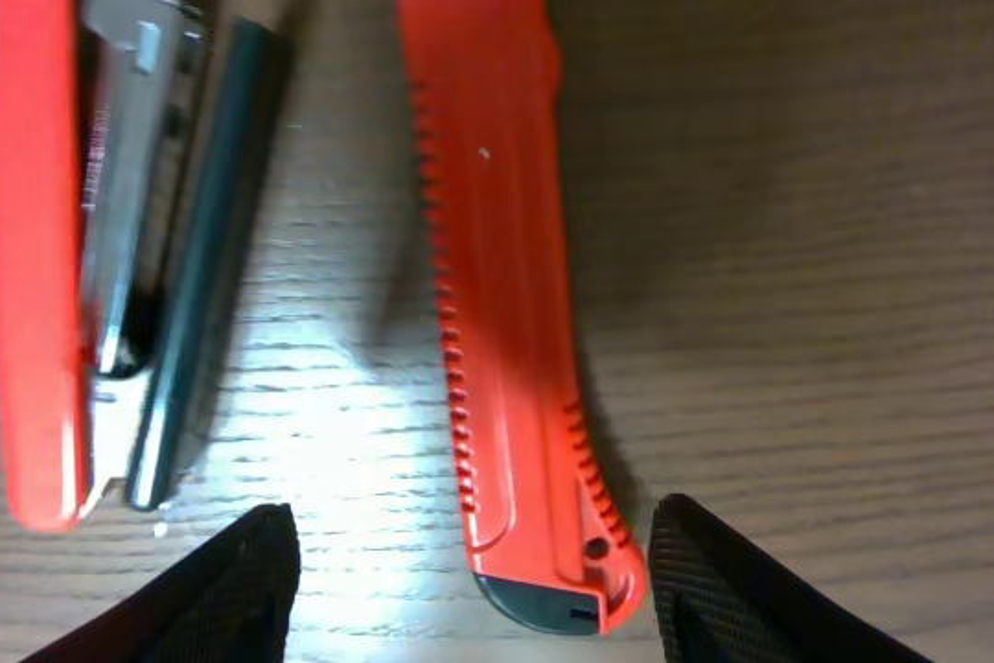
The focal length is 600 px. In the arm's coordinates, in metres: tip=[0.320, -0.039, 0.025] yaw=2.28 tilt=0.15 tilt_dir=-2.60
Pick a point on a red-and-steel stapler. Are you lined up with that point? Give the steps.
Red-and-steel stapler: at (109, 258)
Going straight down, the gripper lands at: (470, 477)
Gap right in the image ~ -0.062 m
Gap up in the image ~ 0.043 m
Image right, in the arm's axes = (cos(yaw), sin(yaw)) = (cos(2.28), sin(2.28)) = (-0.651, 0.759)
Image up, in the arm's axes = (-sin(yaw), cos(yaw)) = (-0.759, -0.651)
Move = gap right * image right + gap up * image up = -0.062 * (-0.651, 0.759) + 0.043 * (-0.759, -0.651) = (0.008, -0.075) m
New position = tip + move = (0.320, -0.039) + (0.008, -0.075) = (0.328, -0.114) m
Distance to move = sqrt(0.008**2 + (-0.075)**2) = 0.075 m
Lined up (within 0.02 m)? 0.075 >= 0.02, so no
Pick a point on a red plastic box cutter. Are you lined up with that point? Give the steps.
Red plastic box cutter: at (507, 315)
Going straight down, the gripper lands at: (470, 477)
Gap right in the image ~ 0.007 m
Gap up in the image ~ 0.031 m
Image right, in the arm's axes = (cos(yaw), sin(yaw)) = (cos(2.28), sin(2.28)) = (-0.651, 0.759)
Image up, in the arm's axes = (-sin(yaw), cos(yaw)) = (-0.759, -0.651)
Move = gap right * image right + gap up * image up = 0.007 * (-0.651, 0.759) + 0.031 * (-0.759, -0.651) = (-0.028, -0.015) m
New position = tip + move = (0.320, -0.039) + (-0.028, -0.015) = (0.292, -0.054) m
Distance to move = sqrt((-0.028)**2 + (-0.015)**2) = 0.032 m
Lined up (within 0.02 m)? 0.032 >= 0.02, so no
